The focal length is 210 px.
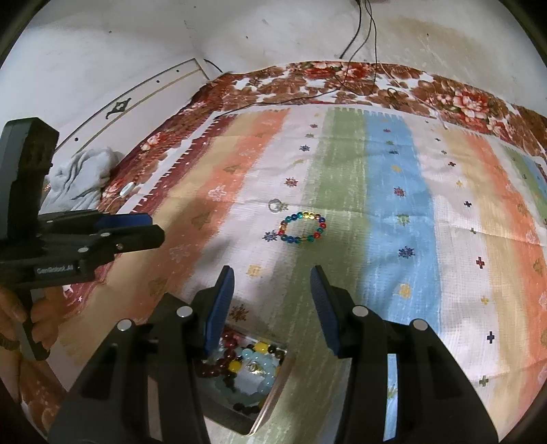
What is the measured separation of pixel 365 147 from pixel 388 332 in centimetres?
41.7

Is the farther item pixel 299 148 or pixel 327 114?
pixel 327 114

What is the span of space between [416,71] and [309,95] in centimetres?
50.8

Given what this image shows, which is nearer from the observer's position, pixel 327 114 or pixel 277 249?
pixel 277 249

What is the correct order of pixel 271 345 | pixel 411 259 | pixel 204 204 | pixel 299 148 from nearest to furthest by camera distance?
pixel 271 345 → pixel 411 259 → pixel 204 204 → pixel 299 148

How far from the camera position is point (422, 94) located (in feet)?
1.742

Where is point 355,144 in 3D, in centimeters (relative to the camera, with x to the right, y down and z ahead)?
(17.7, -16.5, 41.1)

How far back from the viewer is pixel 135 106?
69.0cm

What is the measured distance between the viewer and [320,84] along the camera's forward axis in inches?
26.85

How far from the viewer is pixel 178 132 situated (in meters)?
0.655

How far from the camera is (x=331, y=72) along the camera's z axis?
72.9 centimetres

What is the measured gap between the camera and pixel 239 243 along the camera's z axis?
0.995 feet

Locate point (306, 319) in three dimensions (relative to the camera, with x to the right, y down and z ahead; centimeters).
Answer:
(3.7, 11.1, 21.8)

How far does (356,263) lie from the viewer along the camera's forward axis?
247 mm

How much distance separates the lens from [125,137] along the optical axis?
2.219ft

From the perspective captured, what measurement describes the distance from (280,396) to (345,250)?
197 mm

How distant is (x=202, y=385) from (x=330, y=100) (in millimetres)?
761

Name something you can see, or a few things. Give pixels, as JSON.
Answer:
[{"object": "ring", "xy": [274, 205]}, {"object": "grey towel", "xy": [79, 178]}, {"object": "bracelet", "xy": [302, 227]}]
